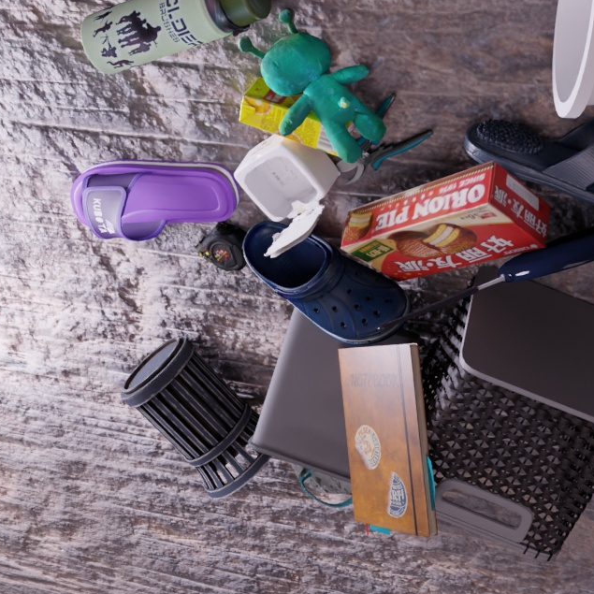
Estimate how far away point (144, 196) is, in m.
1.157
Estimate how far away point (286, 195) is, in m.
1.036
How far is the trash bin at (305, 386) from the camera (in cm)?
123.2
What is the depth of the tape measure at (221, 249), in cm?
123.1
